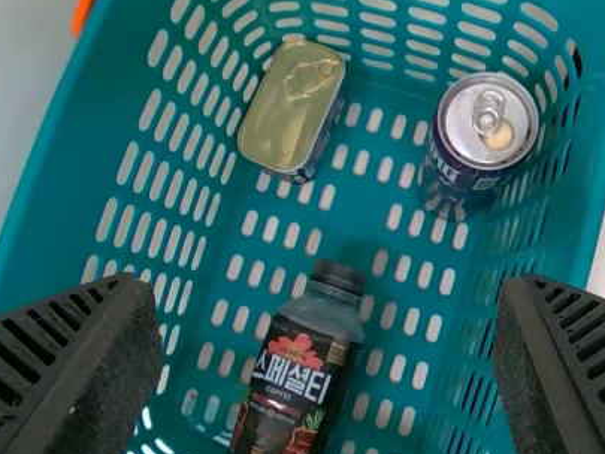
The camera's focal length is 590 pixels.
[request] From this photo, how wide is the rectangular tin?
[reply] 0.058 metres
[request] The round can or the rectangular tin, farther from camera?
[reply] The rectangular tin
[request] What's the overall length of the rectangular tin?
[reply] 0.104 metres
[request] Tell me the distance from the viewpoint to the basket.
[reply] 0.278 metres
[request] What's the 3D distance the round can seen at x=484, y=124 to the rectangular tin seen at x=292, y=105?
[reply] 0.170 metres
